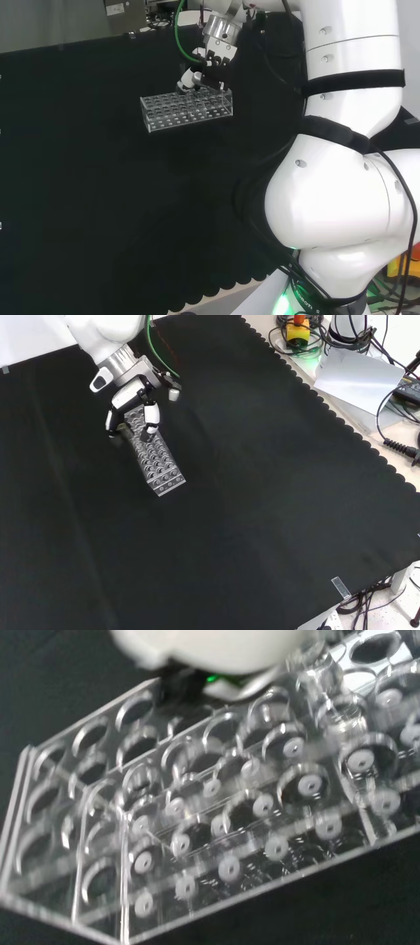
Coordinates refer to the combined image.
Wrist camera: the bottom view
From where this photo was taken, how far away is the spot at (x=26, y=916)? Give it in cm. 25.5
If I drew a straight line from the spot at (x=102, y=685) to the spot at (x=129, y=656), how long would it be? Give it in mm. 29
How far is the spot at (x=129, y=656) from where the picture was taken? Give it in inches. 11.7
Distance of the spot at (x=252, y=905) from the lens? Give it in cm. 19.3
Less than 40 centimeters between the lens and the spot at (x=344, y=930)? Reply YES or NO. YES
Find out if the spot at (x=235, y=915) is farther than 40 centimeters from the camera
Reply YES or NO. NO
